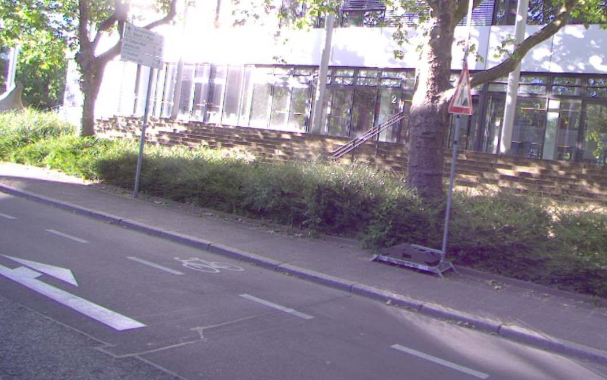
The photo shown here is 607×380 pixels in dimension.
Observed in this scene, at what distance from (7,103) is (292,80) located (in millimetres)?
12073

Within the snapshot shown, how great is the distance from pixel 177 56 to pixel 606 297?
22.8 m

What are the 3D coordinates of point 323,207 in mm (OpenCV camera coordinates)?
(375, 281, 10060)

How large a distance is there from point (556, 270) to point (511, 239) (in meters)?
0.77

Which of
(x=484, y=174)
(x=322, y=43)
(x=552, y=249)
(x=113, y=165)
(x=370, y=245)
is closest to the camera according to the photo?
(x=552, y=249)

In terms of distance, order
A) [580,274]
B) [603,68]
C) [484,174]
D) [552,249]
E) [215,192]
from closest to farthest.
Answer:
[580,274] < [552,249] < [215,192] < [484,174] < [603,68]

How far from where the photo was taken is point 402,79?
23.9 metres

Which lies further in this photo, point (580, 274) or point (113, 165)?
point (113, 165)

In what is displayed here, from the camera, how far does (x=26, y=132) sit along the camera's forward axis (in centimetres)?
1700

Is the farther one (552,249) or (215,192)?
(215,192)

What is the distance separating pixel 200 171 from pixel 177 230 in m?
3.60

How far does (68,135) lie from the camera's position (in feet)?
58.3

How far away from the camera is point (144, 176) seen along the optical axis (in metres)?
13.1

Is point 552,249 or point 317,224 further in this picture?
point 317,224

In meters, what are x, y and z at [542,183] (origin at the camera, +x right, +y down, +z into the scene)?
(6.47, -0.16, 14.79)

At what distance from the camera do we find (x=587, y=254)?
7.75m

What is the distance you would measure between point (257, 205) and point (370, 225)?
7.59ft

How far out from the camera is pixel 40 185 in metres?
13.7

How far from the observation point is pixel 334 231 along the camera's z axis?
10079 millimetres

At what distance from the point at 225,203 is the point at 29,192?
412 centimetres

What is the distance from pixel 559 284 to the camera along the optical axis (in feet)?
25.2

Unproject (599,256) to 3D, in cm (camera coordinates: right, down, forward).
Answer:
(407, 89, 748)

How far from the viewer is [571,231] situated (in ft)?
27.4
